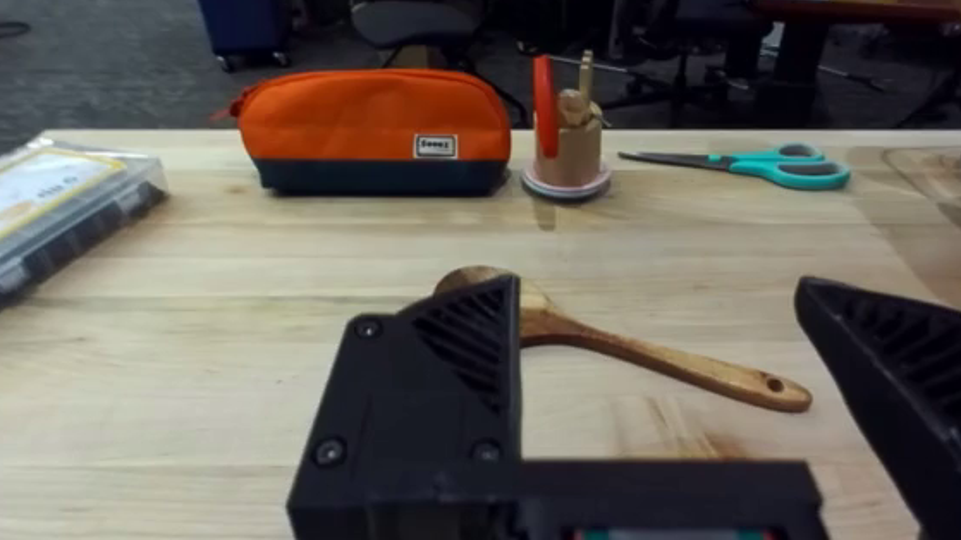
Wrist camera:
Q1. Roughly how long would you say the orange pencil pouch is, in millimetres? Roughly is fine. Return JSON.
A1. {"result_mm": 230}

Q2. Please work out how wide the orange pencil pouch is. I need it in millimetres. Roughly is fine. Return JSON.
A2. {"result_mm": 104}

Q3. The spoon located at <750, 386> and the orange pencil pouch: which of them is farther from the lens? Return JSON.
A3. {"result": "orange pencil pouch"}

